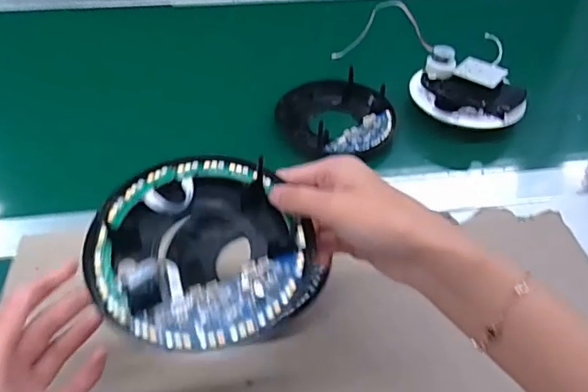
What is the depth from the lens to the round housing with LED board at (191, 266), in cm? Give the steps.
Edges: (81, 256), (329, 256)
Physical span parallel to the image plane: about 15.2 cm
Span in the image = 329 - 81 = 248 px
Focal length: about 500 px
Distance = focal length * physical span / span in the image = 500 * 15.2 / 248 = 30.6 cm
